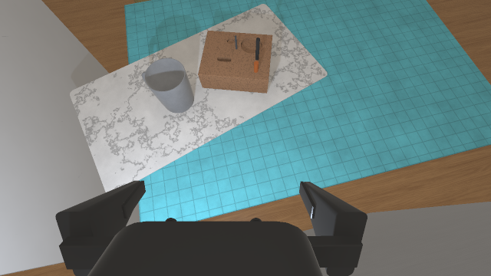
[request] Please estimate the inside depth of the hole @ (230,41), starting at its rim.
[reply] 6 mm.
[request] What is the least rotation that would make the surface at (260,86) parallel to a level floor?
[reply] 90°.
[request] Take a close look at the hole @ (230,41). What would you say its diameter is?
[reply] 18 mm.
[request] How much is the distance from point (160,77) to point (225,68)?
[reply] 158 mm.
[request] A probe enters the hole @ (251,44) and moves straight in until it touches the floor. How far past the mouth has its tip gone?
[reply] 10 mm.
